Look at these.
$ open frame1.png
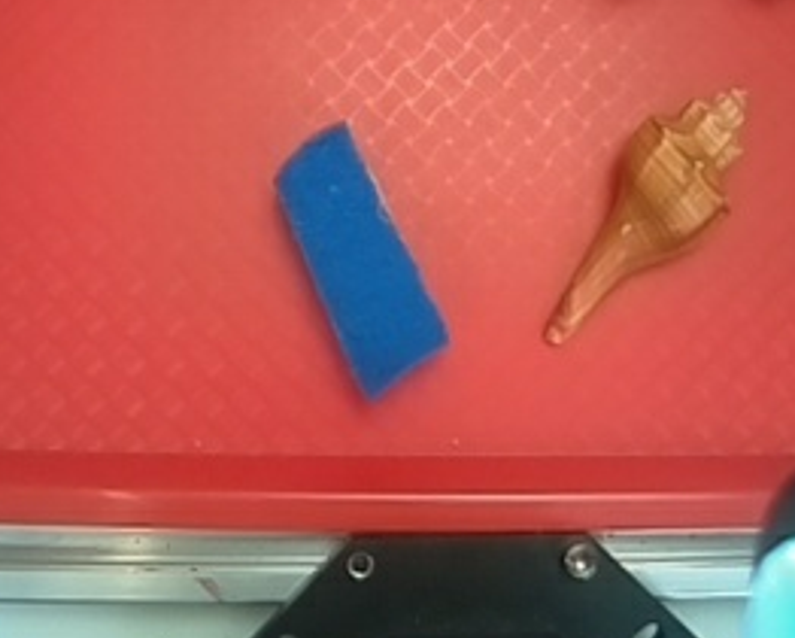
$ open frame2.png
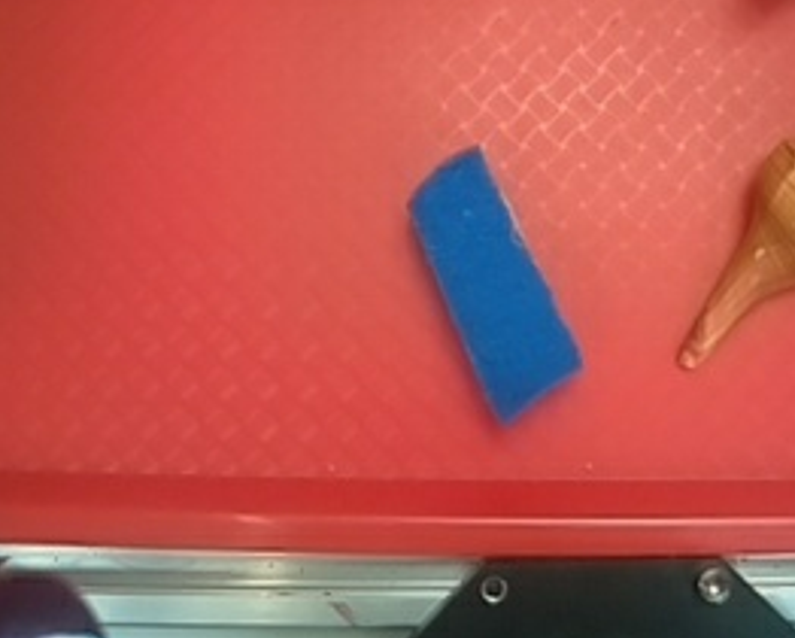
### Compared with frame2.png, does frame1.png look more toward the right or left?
right

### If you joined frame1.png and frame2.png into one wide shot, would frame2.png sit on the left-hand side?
yes

